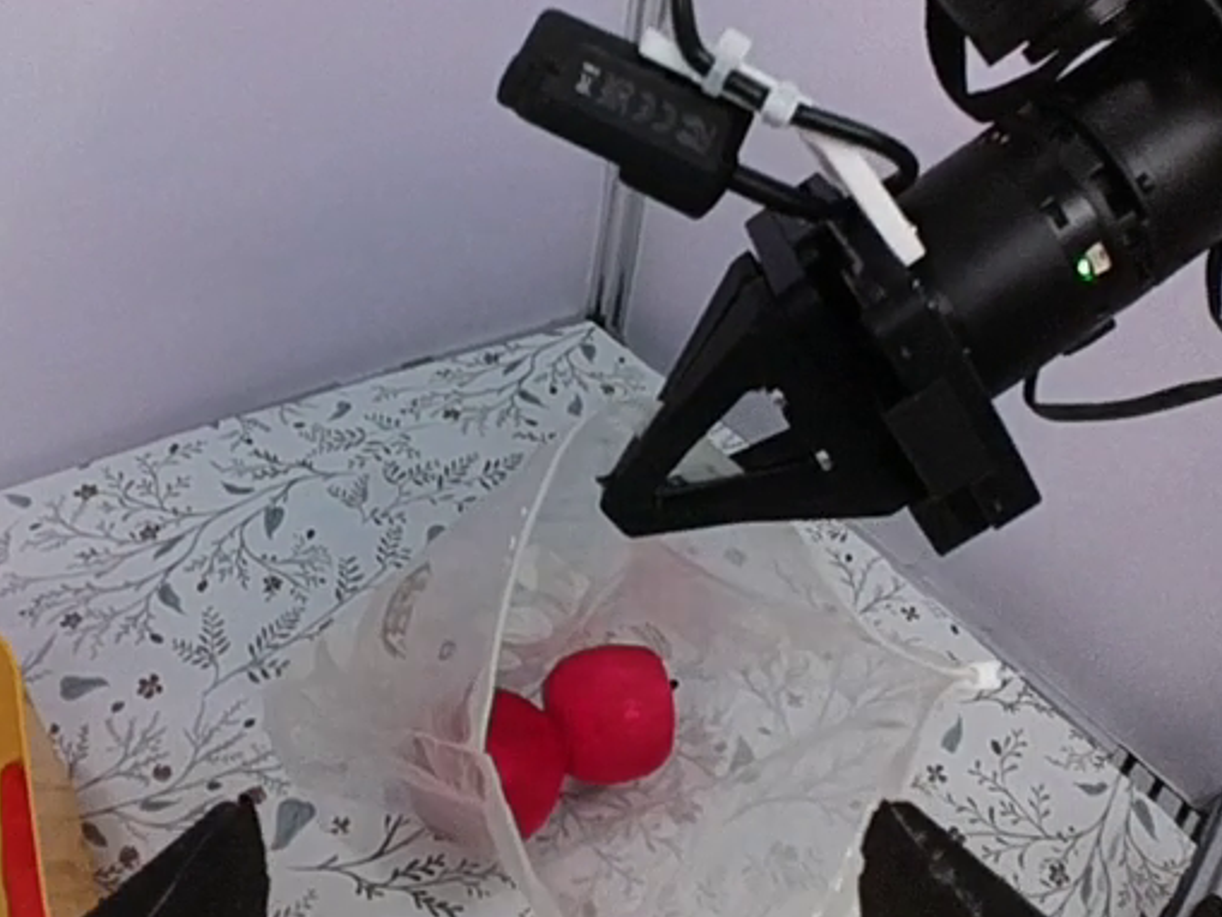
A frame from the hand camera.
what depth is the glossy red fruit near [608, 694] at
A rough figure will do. 0.38 m
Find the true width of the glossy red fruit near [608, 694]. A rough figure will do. 0.06 m
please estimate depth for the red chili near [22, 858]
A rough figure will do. 0.30 m
